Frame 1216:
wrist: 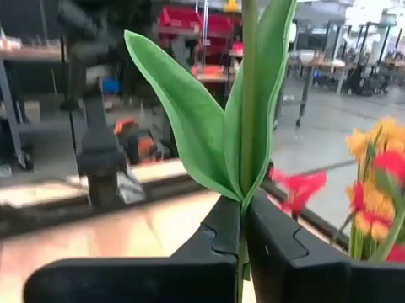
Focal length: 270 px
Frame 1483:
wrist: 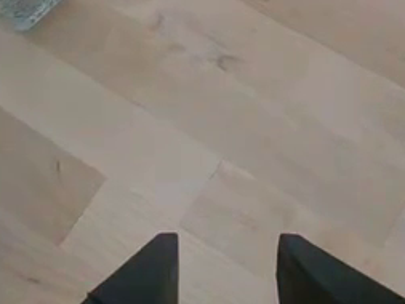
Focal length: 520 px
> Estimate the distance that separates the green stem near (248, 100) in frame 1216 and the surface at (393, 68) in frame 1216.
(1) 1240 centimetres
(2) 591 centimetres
(2) 591 centimetres
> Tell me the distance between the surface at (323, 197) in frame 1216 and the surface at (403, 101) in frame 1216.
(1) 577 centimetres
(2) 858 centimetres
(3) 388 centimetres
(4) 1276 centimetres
(3) 388 centimetres
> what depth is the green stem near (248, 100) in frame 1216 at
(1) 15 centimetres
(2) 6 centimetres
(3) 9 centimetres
(3) 9 centimetres
